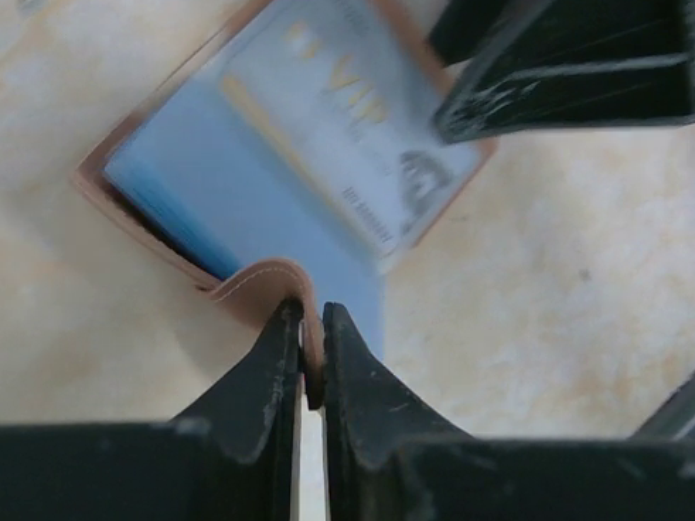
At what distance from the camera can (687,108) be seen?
0.575 ft

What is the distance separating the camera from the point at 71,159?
6.80 inches

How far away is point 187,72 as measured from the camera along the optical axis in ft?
0.619

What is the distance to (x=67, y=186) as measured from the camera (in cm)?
17.2

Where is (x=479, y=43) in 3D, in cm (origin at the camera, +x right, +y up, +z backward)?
(4.8, 8.0, -22.6)

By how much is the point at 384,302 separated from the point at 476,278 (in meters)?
0.046

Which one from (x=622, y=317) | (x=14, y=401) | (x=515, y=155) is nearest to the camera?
(x=14, y=401)

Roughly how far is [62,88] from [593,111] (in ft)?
0.519

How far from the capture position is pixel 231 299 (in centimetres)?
18.6

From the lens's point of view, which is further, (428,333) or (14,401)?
(428,333)

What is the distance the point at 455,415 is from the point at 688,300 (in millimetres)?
162

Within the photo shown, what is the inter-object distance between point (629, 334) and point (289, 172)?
0.651 feet

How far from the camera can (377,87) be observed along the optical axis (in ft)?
0.705

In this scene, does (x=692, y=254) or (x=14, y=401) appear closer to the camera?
(x=14, y=401)

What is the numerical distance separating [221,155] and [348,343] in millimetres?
91

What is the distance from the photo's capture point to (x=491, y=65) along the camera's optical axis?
0.183 metres

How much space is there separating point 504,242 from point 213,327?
0.130 meters

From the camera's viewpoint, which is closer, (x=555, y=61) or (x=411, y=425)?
(x=411, y=425)

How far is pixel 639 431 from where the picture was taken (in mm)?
309

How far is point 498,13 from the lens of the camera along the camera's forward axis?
0.708 feet

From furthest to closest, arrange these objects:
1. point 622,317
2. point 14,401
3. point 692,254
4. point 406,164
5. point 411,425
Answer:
1. point 692,254
2. point 622,317
3. point 406,164
4. point 14,401
5. point 411,425

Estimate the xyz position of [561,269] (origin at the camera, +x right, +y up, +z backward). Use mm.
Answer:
(95, -4, -278)

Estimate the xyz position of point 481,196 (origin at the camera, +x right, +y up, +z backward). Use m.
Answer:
(0.055, 0.026, -0.253)
